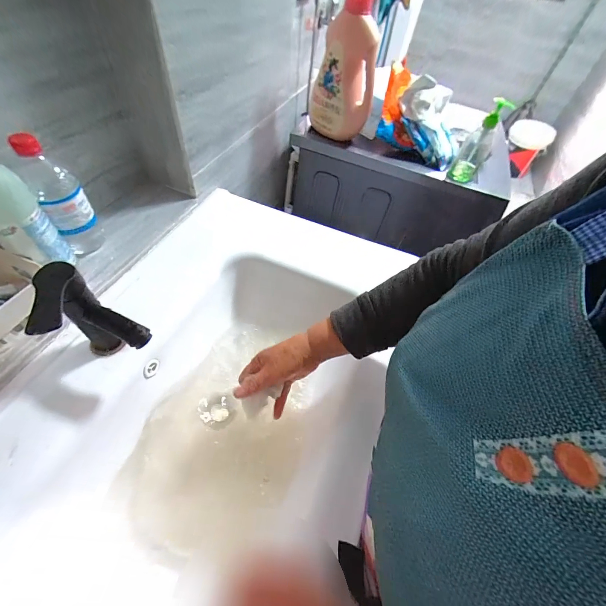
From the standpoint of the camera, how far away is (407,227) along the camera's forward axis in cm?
85.6

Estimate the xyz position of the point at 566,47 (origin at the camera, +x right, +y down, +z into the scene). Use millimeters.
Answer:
(1628, -1582, 1798)

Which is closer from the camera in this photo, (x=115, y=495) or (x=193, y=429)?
(x=115, y=495)

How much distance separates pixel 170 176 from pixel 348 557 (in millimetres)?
675

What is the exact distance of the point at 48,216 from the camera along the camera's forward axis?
409 mm

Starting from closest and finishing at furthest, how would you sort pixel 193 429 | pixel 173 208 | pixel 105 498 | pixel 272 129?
pixel 105 498 → pixel 193 429 → pixel 173 208 → pixel 272 129

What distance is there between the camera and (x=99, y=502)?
1.249 ft

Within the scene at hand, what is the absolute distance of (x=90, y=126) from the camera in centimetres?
49.2

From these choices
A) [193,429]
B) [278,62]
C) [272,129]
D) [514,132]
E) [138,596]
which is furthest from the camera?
[514,132]

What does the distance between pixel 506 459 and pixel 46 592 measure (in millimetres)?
454

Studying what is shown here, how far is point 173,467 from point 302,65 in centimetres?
97.7

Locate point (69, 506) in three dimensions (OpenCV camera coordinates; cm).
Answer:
(-28.7, 25.0, 36.0)

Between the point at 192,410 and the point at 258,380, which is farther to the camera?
the point at 192,410

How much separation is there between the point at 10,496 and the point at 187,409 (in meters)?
0.218

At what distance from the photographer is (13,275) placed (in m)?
0.423

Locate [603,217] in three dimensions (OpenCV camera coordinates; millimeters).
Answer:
(157, -45, 154)

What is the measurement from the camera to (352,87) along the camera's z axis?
0.734 m

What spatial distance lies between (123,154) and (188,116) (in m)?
0.152

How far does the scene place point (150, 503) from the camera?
1.339ft

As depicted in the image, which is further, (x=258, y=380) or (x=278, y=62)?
(x=278, y=62)

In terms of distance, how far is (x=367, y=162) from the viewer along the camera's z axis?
28.32 inches

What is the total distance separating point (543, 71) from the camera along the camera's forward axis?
1844mm

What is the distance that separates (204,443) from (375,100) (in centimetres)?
82.7
